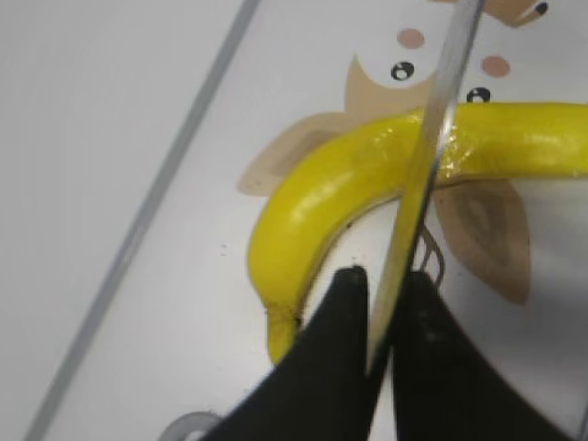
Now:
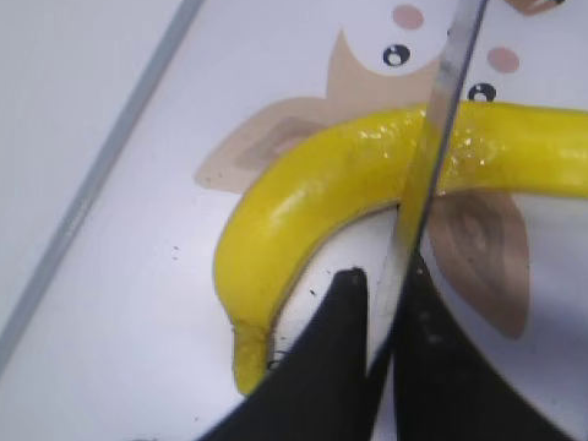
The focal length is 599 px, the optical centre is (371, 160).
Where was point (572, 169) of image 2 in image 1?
[556, 154]
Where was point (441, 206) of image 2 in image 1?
[447, 193]
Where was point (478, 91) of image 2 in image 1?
[475, 94]
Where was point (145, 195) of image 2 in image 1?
[197, 203]
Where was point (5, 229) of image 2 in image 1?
[84, 240]
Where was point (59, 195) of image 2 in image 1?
[126, 208]
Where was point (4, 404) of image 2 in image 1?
[88, 388]
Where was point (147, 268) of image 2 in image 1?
[202, 265]
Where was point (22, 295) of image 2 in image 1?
[100, 294]
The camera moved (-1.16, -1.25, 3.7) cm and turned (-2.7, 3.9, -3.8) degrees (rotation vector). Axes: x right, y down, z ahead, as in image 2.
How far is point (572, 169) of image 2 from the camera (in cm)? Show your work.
Same point in image 1: (556, 154)
Lens distortion: small
Corrected for the turn = (556, 154) rotated by (2.7, -3.9, 3.8) degrees = (513, 137)
Parallax in x = 513 − 572 = -59 px
Pixels from centre = 513 − 371 = 142 px
Depth = (focal length × move right − pixels from centre × move ahead) ÷ parallax = (599 × (-1.16) − 142 × 3.7) ÷ (-59) = (-694.84 − 525.4) ÷ (-59) = -1220.24 ÷ (-59) = 20.7 cm
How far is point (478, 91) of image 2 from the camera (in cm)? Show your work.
Same point in image 1: (475, 94)
Lens distortion: small
Corrected for the turn = (475, 94) rotated by (2.7, -3.9, 3.8) degrees = (439, 72)
Parallax in x = 439 − 478 = -39 px
Pixels from centre = 439 − 371 = 68 px
Depth = (focal length × move right − pixels from centre × move ahead) ÷ parallax = (599 × (-1.16) − 68 × 3.7) ÷ (-39) = (-694.84 − 251.6) ÷ (-39) = -946.44 ÷ (-39) = 24.3 cm
